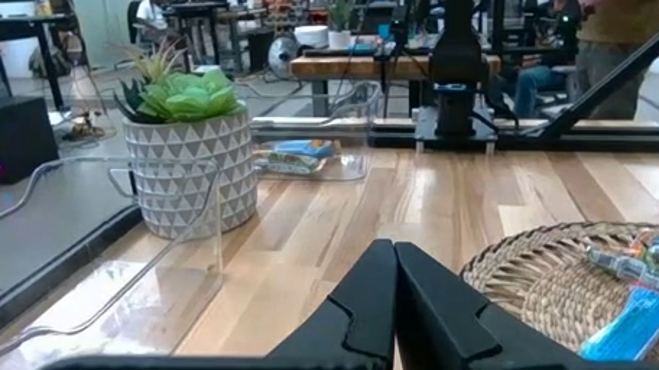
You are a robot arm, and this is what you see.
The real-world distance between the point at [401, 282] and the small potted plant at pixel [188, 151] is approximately 422mm.
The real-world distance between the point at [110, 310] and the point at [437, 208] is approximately 350mm.
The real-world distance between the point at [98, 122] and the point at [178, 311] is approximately 4757mm.
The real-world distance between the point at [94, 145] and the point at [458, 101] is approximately 4031mm.
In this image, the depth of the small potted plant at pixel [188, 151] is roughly 475mm.
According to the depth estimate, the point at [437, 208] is 545mm from the camera.
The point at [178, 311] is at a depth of 396mm.
